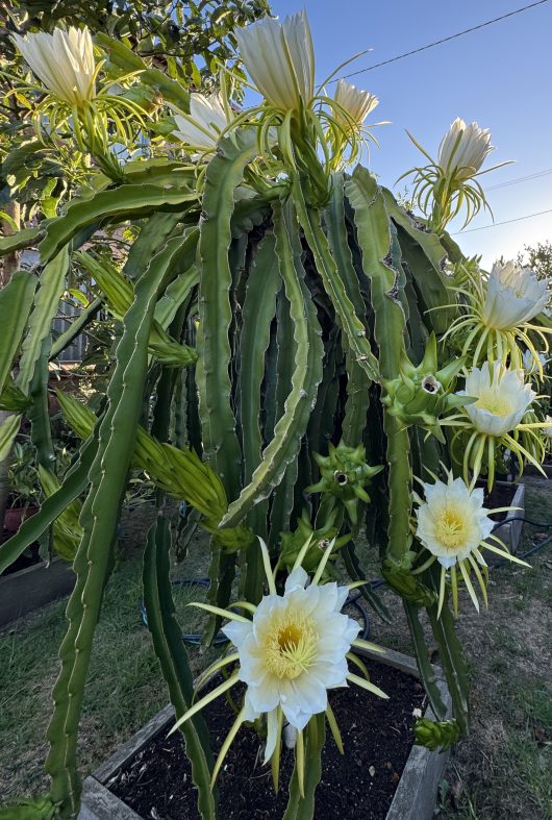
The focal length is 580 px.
Q1. Is the yellow flower center at (291, 645) more than 7 in in width? Yes or no?
A1. no

Q2. What is the distance between the camera and the green bracts on bud at (122, 304)? In inches, please. Round it. Tell me briefly.
A2. The camera is 34 in from the green bracts on bud at (122, 304).

Q3. I'm about to grab the white cactus flower at (287, 655). How wide is it? In inches, please. Round it. Tell me briefly.
A3. I'd estimate 12 in.

Q4. The length of the green bracts on bud at (122, 304) is what? In inches, please. Round it. Tell me briefly.
A4. About 9 in.

Q5. What distance separates the green bracts on bud at (122, 304) from the white cactus flower at (287, 655)? In inches, please. Round it. Tell me briefly.
A5. That's roughly 22 in.

Q6. Estimate depth: the white cactus flower at (287, 655). In inches, please. Round it. Tell me briefly.
A6. Approximately 25 in.

